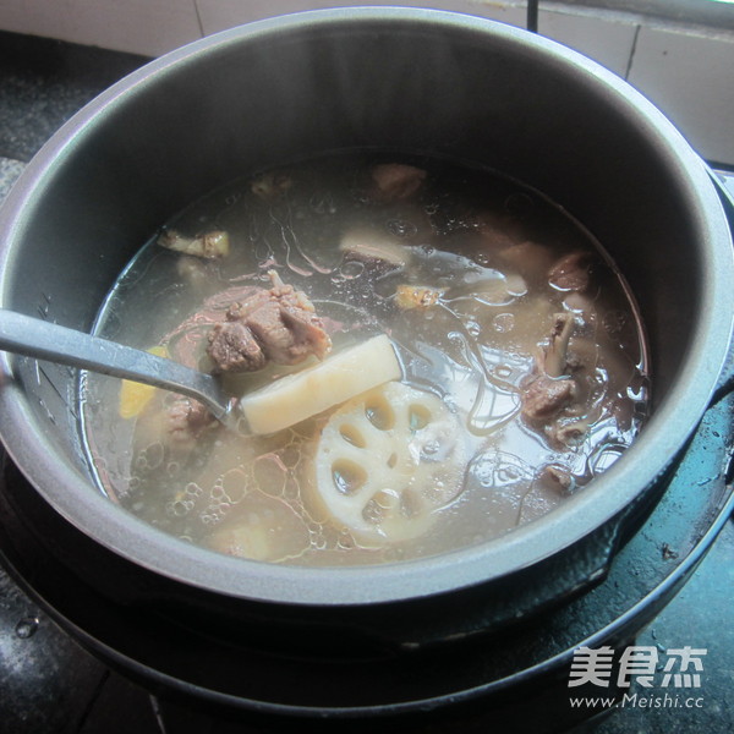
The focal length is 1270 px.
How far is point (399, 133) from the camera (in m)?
0.542
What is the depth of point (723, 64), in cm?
59.3
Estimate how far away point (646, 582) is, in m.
0.398
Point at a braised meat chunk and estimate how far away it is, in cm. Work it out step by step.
Location: (268, 330)
Endpoints: (207, 349), (317, 316)
Size in the image = sqrt((317 - 207)**2 + (349 - 316)**2) = 115 px
True size ~ 4.2 cm
Depth = focal length * true size / size in the image = 1270 * 4.2 / 115 = 46.4 cm
